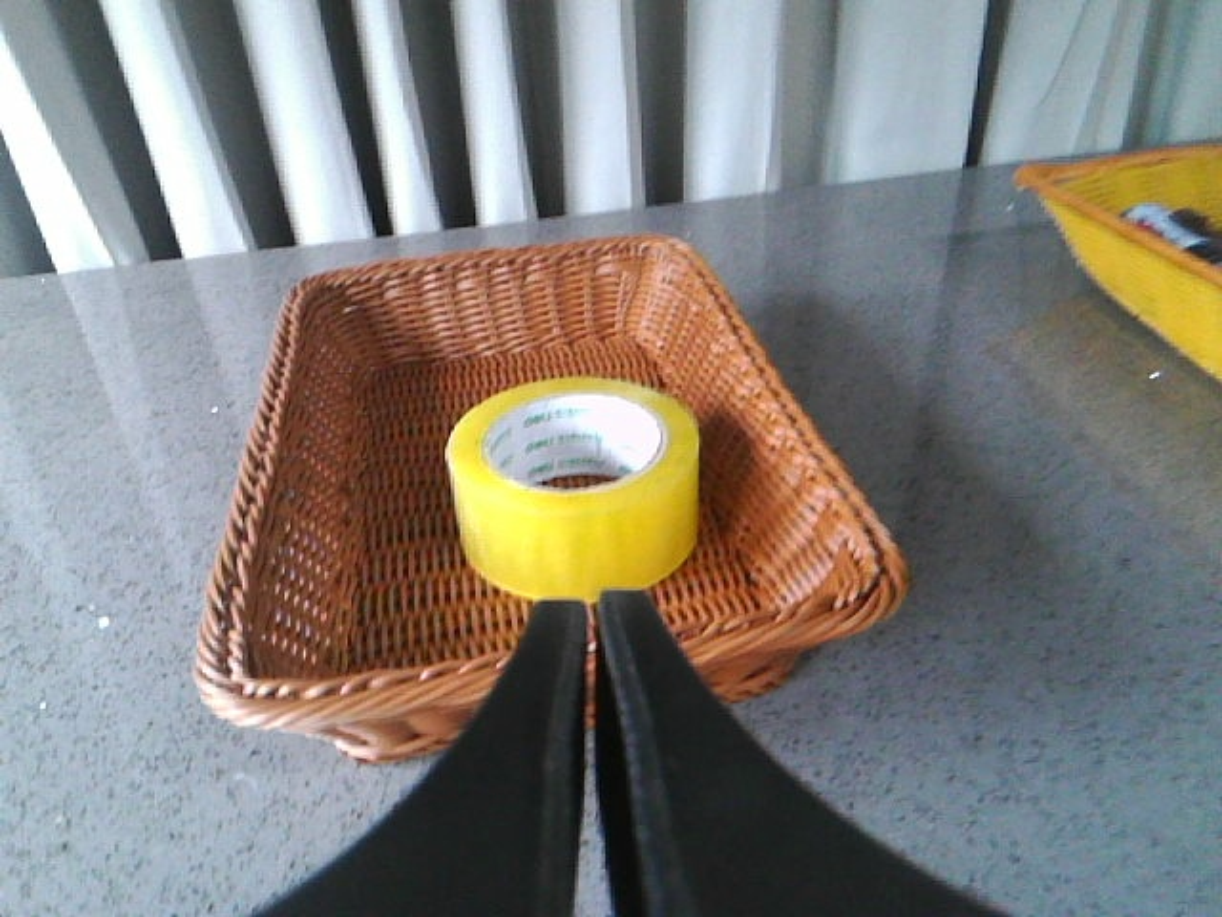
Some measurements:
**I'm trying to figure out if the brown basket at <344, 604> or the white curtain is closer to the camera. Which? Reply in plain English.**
the brown basket

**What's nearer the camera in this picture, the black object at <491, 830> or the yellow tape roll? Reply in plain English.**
The black object is closer to the camera.

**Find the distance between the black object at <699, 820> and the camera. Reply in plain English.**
I'd say 6.7 centimetres.

